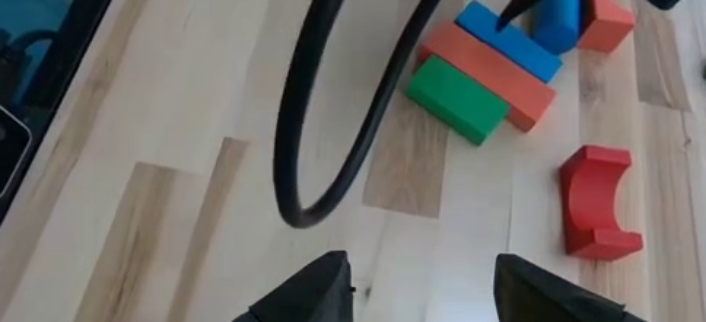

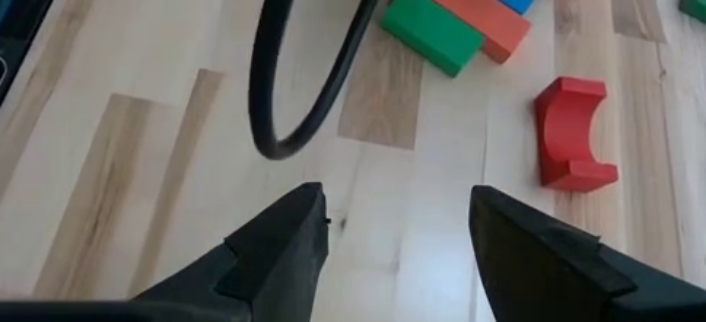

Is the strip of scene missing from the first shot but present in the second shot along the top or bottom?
Bottom.

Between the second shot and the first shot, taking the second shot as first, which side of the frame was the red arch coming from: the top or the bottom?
The top.

